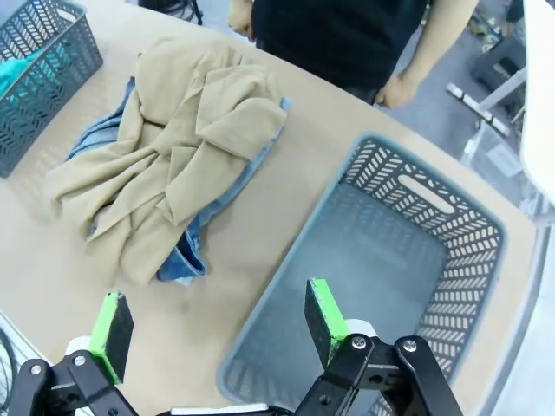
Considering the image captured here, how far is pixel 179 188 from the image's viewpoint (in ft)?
0.956

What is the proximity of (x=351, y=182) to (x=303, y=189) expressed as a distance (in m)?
0.068

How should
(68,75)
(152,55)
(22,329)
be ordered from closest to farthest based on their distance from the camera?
(152,55)
(22,329)
(68,75)

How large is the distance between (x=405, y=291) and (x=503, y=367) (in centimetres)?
143.3

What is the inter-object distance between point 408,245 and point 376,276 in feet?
0.217

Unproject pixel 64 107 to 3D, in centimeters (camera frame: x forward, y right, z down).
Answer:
(43.5, -36.6, -18.4)

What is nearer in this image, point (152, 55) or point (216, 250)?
point (152, 55)

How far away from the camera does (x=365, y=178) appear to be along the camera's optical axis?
0.397 metres

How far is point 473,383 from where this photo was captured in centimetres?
37.1

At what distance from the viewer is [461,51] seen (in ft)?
5.676

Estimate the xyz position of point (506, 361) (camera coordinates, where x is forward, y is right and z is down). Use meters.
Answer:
(1.187, 1.183, 0.761)

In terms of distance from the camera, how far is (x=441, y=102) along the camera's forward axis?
157.3 centimetres

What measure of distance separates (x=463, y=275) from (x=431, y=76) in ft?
5.601

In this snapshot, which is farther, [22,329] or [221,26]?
[221,26]

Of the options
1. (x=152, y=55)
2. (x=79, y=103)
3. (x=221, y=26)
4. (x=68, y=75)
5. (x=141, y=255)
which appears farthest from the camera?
(x=221, y=26)

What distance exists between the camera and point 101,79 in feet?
1.484

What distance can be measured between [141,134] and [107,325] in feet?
0.910

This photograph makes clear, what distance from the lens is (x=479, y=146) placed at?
1457 mm

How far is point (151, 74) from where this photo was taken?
1.016 ft

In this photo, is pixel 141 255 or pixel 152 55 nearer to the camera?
pixel 141 255

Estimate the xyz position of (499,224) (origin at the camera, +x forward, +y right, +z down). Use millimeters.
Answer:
(306, 261, 11)

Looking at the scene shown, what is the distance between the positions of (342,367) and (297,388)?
329mm

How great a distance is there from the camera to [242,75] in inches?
12.25
